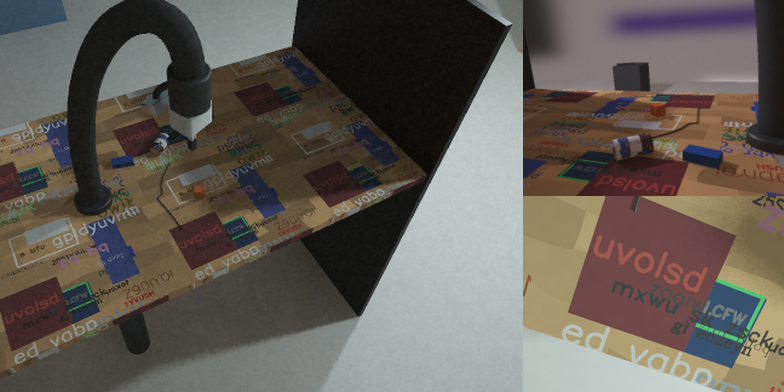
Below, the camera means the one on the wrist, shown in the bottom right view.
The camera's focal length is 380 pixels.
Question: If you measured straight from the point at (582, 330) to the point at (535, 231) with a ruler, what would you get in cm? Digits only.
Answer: 10.3

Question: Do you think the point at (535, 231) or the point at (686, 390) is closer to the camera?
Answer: point at (535, 231)

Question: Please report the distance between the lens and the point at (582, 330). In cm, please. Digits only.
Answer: 38.3

